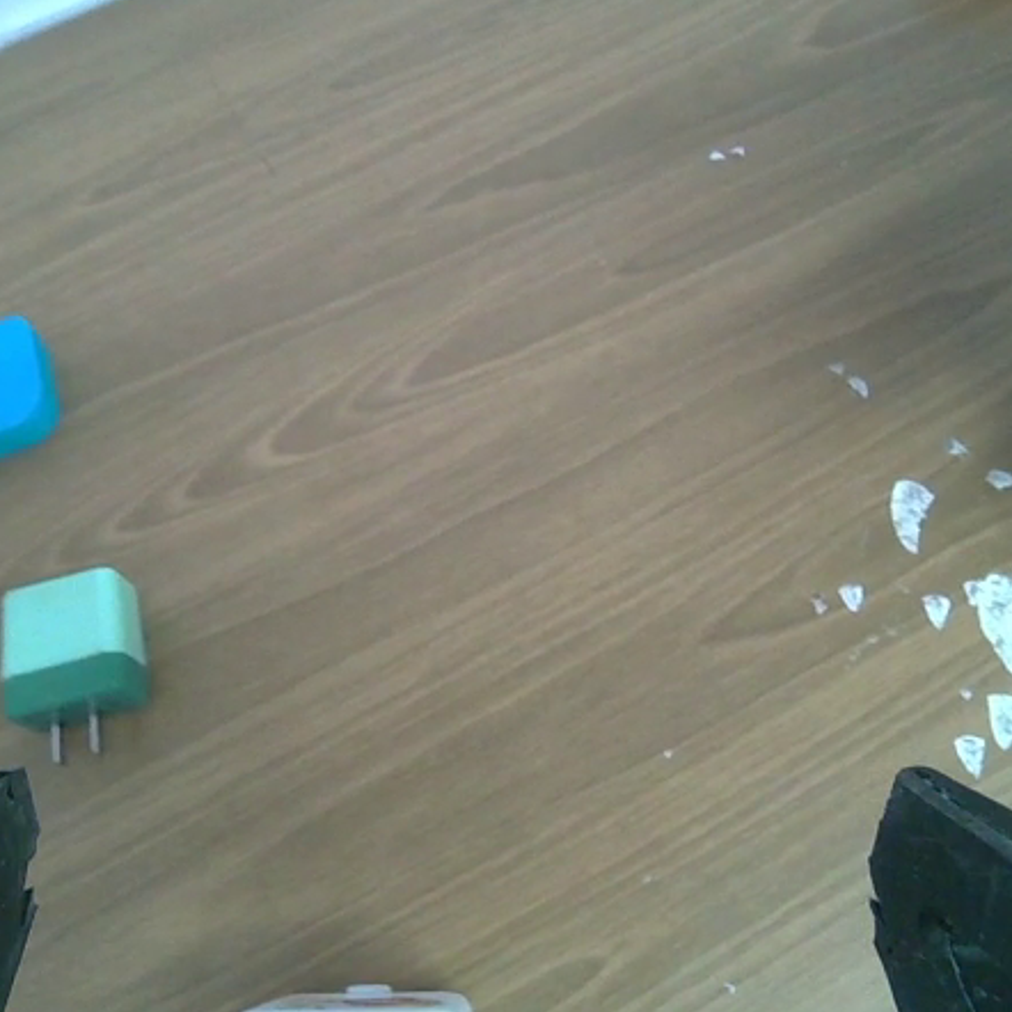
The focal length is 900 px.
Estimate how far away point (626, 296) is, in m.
0.359
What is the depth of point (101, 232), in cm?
39.8
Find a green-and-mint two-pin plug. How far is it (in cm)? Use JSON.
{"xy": [74, 665], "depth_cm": 28.7}
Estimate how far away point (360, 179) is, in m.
0.398
